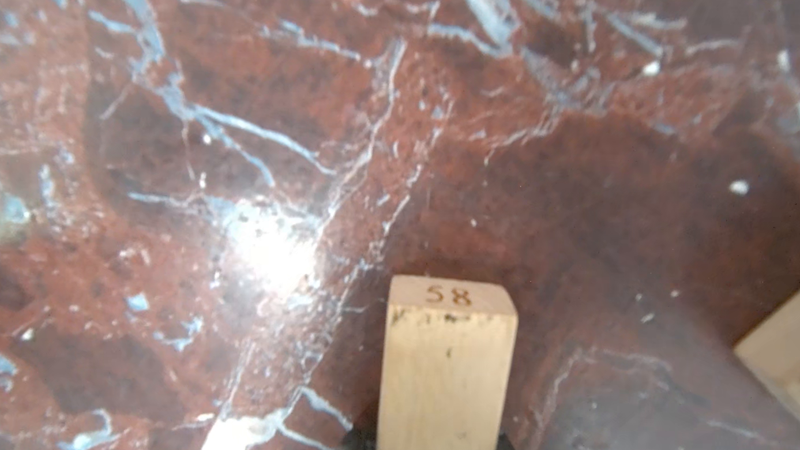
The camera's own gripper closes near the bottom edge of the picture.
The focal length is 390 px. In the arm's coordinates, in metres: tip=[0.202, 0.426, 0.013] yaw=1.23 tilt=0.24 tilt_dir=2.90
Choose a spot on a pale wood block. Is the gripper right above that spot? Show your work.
Pale wood block: at (444, 386)
Where the gripper would land: (415, 449)
Offset right in the image ≈ 0.006 m
Offset up in the image ≈ 0.024 m
Image right, in the arm's axes = (cos(yaw), sin(yaw)) = (cos(1.23), sin(1.23)) = (0.334, 0.942)
Image up, in the arm's axes = (-sin(yaw), cos(yaw)) = (-0.942, 0.334)
Move = offset right × image right + offset up × image up = 0.006 × (0.334, 0.942) + 0.024 × (-0.942, 0.334) = (-0.021, 0.014) m
New position = tip + move = (0.202, 0.426) + (-0.021, 0.014) = (0.181, 0.440) m
Length of the move = √((-0.021)² + 0.014²) = 0.025 m
Lined up (within 0.02 m)? 0.025 ≥ 0.02, so no
